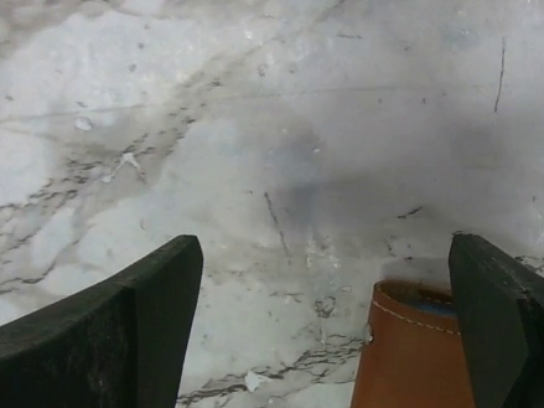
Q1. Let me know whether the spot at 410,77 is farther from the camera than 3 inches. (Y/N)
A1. Y

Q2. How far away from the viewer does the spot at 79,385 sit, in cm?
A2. 8.6 centimetres

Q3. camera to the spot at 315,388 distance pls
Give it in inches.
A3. 7.8 inches

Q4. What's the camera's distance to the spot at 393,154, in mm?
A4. 163 millimetres

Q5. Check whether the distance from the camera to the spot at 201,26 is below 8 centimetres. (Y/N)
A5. N

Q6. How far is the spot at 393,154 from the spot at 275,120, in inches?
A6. 1.5 inches

